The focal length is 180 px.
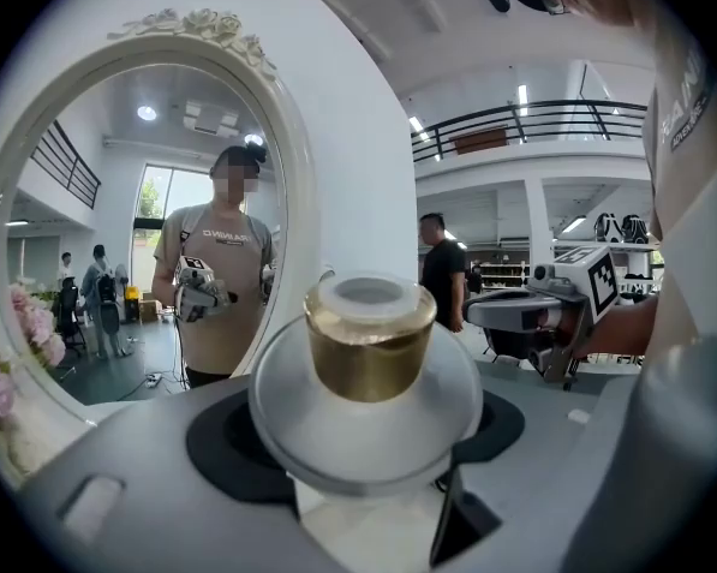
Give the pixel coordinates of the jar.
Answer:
[369,339]

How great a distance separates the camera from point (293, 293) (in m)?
0.26

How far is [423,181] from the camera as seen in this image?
2.51 metres

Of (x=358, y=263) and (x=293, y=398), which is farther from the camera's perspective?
(x=358, y=263)

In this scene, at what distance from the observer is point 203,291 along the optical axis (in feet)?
0.66

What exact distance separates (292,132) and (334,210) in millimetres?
180

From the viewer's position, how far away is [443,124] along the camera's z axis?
217.1 cm

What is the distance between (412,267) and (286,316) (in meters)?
0.61

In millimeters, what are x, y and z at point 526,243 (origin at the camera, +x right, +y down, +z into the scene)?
(4689, -1194, 3882)

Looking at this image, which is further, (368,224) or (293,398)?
(368,224)

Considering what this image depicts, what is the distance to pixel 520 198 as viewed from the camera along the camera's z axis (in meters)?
2.17

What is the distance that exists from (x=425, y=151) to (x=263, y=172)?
3.37 metres

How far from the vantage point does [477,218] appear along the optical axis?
338.8cm

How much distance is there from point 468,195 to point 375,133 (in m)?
2.85

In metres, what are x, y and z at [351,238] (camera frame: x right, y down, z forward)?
(-0.017, -0.116, 0.427)

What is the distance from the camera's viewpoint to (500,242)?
4.21 metres

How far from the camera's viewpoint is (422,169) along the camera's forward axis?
7.999 ft

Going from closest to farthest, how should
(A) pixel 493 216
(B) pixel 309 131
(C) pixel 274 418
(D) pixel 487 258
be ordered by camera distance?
(C) pixel 274 418 → (B) pixel 309 131 → (A) pixel 493 216 → (D) pixel 487 258
